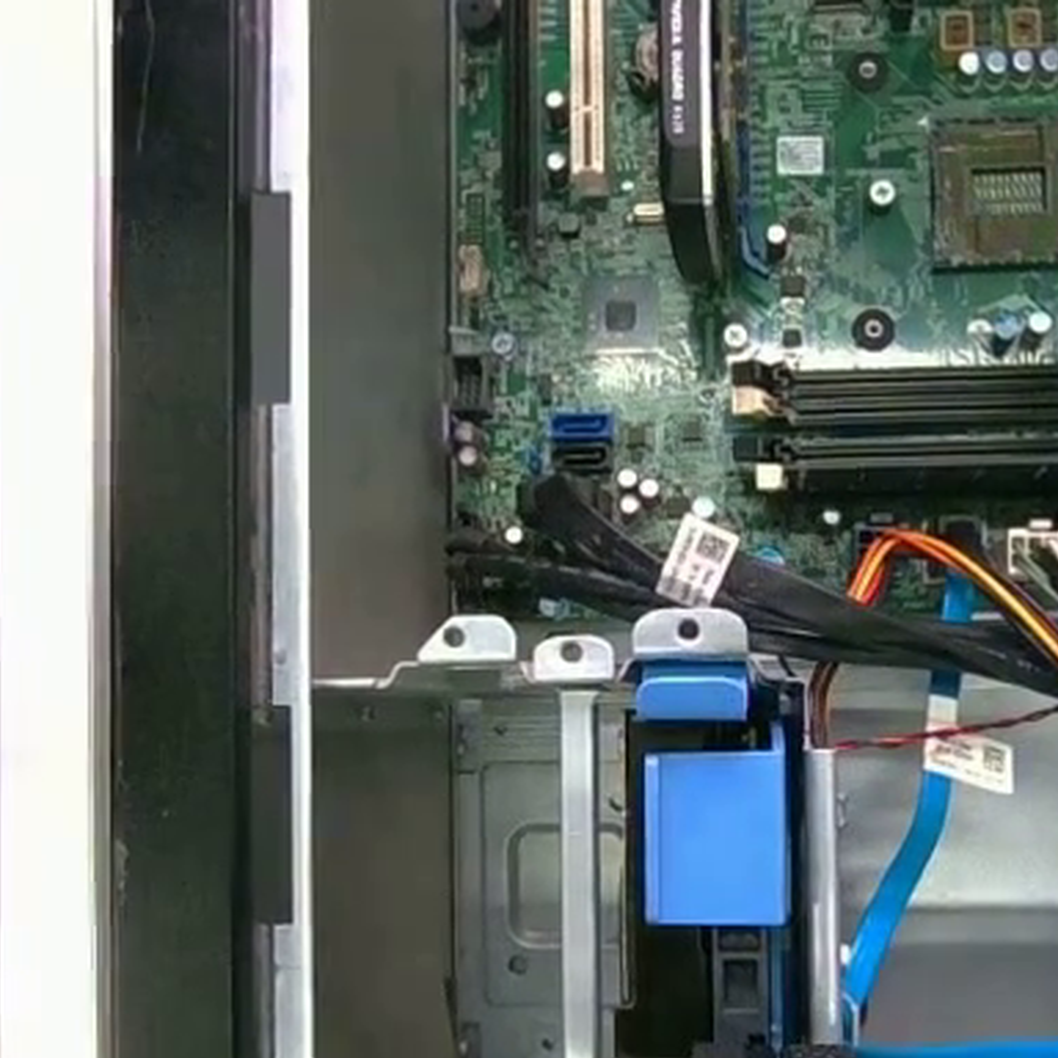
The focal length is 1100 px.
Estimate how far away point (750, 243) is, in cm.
30.4
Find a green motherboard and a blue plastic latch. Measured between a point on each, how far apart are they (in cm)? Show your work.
Green motherboard: at (896, 254), depth ≈ 30.8 cm
Blue plastic latch: at (712, 805), depth ≈ 16.5 cm
Gap across the image ≈ 14.9 cm
Depth gap = 30.8 − 16.5 = 14.3 cm
Total distance = √(gap across the image² + depth gap²) = √(14.9² + 14.3²) = 20.7 cm
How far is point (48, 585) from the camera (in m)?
0.340
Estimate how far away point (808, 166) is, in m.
0.311
